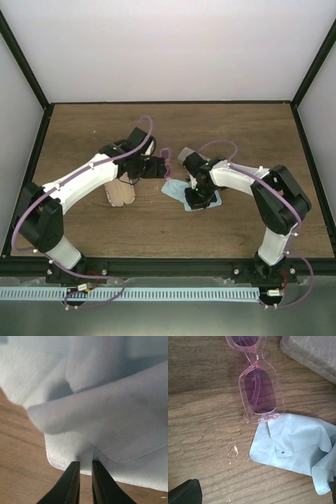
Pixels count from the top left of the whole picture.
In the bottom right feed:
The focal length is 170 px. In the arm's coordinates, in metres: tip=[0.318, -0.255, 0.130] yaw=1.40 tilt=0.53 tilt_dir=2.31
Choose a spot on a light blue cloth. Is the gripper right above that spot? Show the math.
Light blue cloth: pixel (299, 444)
Going straight down, the gripper lands at: (233, 453)
Offset right in the picture: about 0.089 m
Offset up in the picture: about 0.006 m
Picture right, in the arm's axes = (cos(yaw), sin(yaw)) = (cos(1.40), sin(1.40)) = (0.170, 0.985)
Picture up, in the arm's axes = (-sin(yaw), cos(yaw)) = (-0.985, 0.170)
Move = offset right * picture right + offset up * picture up = 0.089 * (0.170, 0.985) + 0.006 * (-0.985, 0.170) = (0.009, 0.089) m
New position = tip + move = (0.318, -0.255) + (0.009, 0.089) = (0.327, -0.166) m
Length of the move = sqrt(0.009^2 + 0.089^2) = 0.089 m
Lined up (within 0.02 m)? 0.089 >= 0.02, so no
